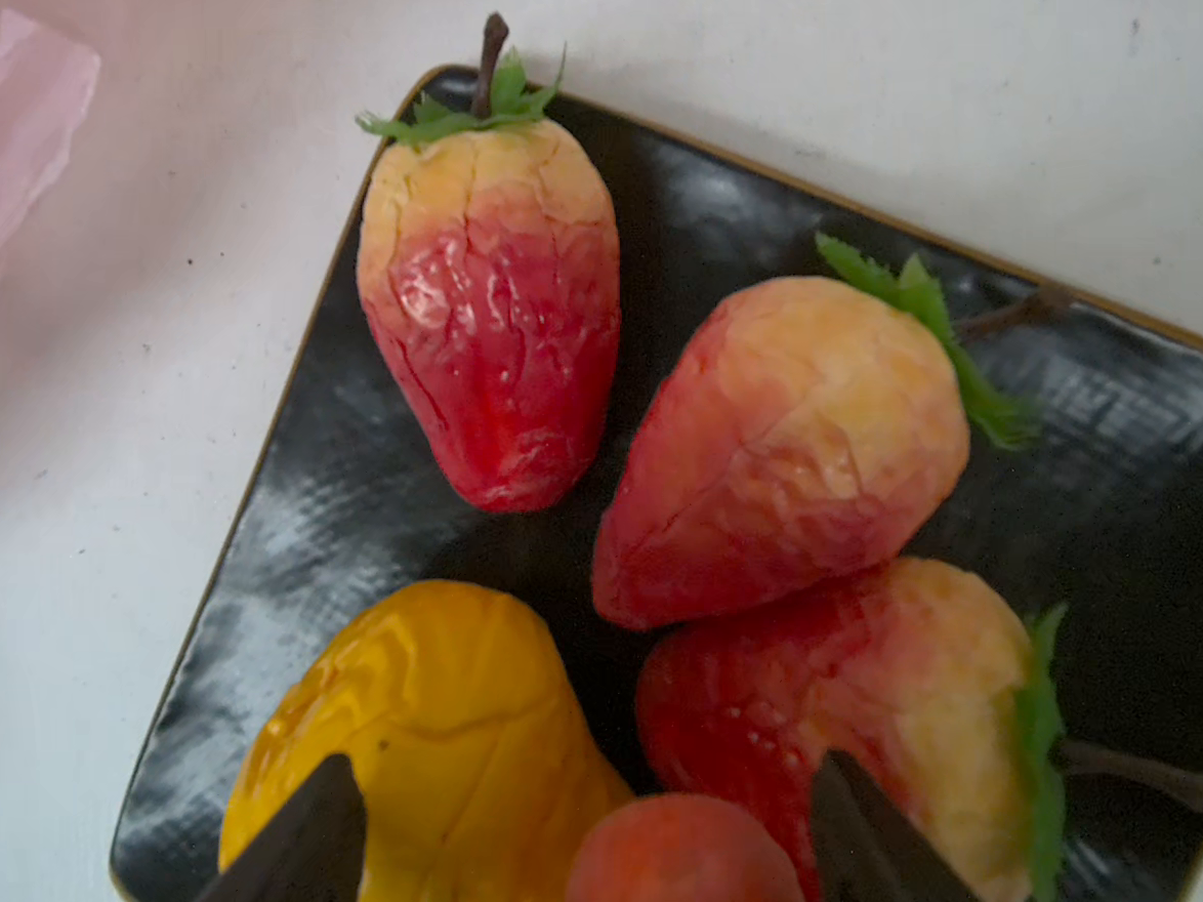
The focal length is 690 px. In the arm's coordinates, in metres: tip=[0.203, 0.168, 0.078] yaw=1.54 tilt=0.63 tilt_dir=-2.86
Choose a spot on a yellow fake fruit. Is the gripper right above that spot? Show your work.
Yellow fake fruit: at (438, 693)
Going straight down, the gripper lands at: (627, 696)
Error right in the picture ≈ -0.025 m
Error up in the picture ≈ 0.008 m
Picture right, in the arm's axes = (cos(yaw), sin(yaw)) = (cos(1.54), sin(1.54)) = (0.031, 1.000)
Picture up, in the arm's axes = (-sin(yaw), cos(yaw)) = (-1.000, 0.031)
Move = error right × picture right + error up × picture up = -0.025 × (0.031, 1.000) + 0.008 × (-1.000, 0.031) = (-0.009, -0.025) m
Goal = tip + move = (0.203, 0.168) + (-0.009, -0.025) = (0.194, 0.143) m
Length of the move = √((-0.009)² + (-0.025)²) = 0.027 m
Lined up (within 0.02 m)? 0.027 ≥ 0.02, so no
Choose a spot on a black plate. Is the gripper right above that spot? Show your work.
Black plate: at (1169, 509)
Going straight down, the gripper lands at: (627, 696)
Error right in the picture ≈ 0.100 m
Error up in the picture ≈ 0.034 m
Picture right, in the arm's axes = (cos(yaw), sin(yaw)) = (cos(1.54), sin(1.54)) = (0.031, 1.000)
Picture up, in the arm's axes = (-sin(yaw), cos(yaw)) = (-1.000, 0.031)
Move = error right × picture right + error up × picture up = 0.100 × (0.031, 1.000) + 0.034 × (-1.000, 0.031) = (-0.031, 0.101) m
Goal = tip + move = (0.203, 0.168) + (-0.031, 0.101) = (0.172, 0.269) m
Length of the move = √((-0.031)² + 0.101²) = 0.106 m
Lined up (within 0.02 m)? 0.106 ≥ 0.02, so no
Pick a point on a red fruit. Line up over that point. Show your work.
Red fruit: at (800, 446)
Going straight down, the gripper lands at: (627, 696)
Error right in the picture ≈ 0.031 m
Error up in the picture ≈ 0.044 m
Picture right, in the arm's axes = (cos(yaw), sin(yaw)) = (cos(1.54), sin(1.54)) = (0.031, 1.000)
Picture up, in the arm's axes = (-sin(yaw), cos(yaw)) = (-1.000, 0.031)
Move = error right × picture right + error up × picture up = 0.031 × (0.031, 1.000) + 0.044 × (-1.000, 0.031) = (-0.043, 0.032) m
Goal = tip + move = (0.203, 0.168) + (-0.043, 0.032) = (0.160, 0.200) m
Length of the move = √((-0.043)² + 0.032²) = 0.054 m
Lined up already (within 0.02 m)? 0.054 ≥ 0.02, so no
